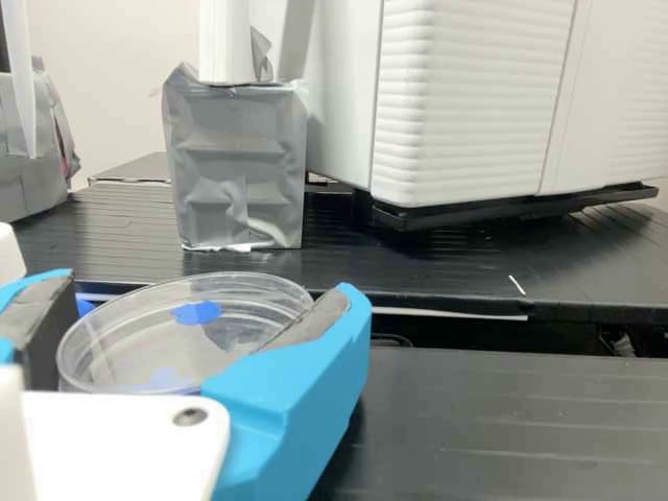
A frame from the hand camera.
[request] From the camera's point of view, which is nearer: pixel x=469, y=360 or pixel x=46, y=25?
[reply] Pixel x=469, y=360.
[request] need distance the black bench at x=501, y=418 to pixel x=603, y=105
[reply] Approx. 0.304 m.
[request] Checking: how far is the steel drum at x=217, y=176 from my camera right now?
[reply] I can't see the steel drum here.
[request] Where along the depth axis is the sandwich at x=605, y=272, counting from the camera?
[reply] I can't spot any sandwich.
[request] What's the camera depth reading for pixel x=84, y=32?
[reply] Approx. 0.763 m.
